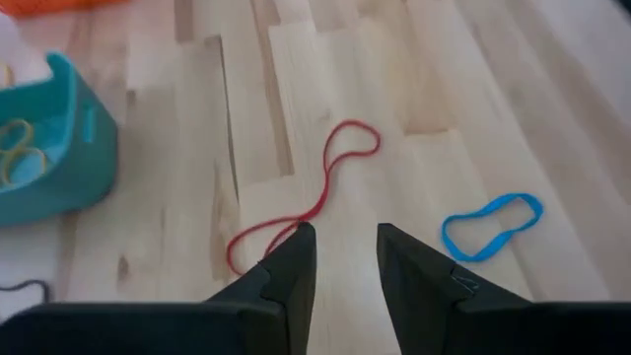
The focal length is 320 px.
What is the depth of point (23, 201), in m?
0.191
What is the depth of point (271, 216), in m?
0.225
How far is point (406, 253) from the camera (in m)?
0.080
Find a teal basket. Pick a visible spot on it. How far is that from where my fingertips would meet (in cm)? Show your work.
Where the fingertips would meet: at (348, 236), depth ≈ 11.0 cm
Teal basket: at (55, 103), depth ≈ 24.7 cm
Forward = object depth − fingertip depth = 24.7 − 11.0 = 13.7 cm
Right of the fingertips ≈ -21.6 cm
Down from the fingertips ≈ -8.0 cm
Distance = √(forward² + right² + down²) = √(13.7² + (-21.6)² + (-8.0)²) = 26.8 cm
